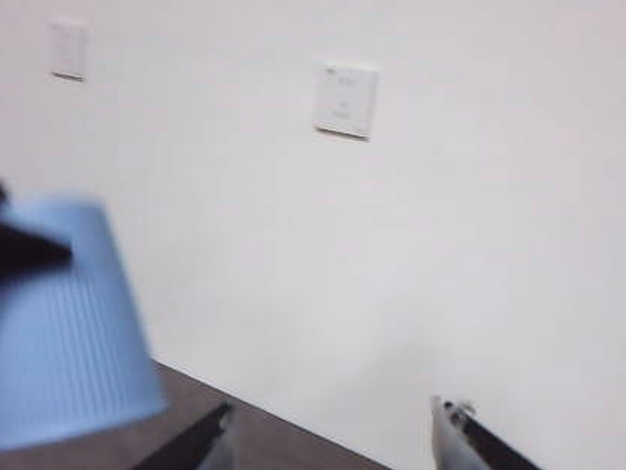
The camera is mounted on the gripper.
The gap from the gripper tips to the blue cup seen at <71, 372> is around 24 centimetres.
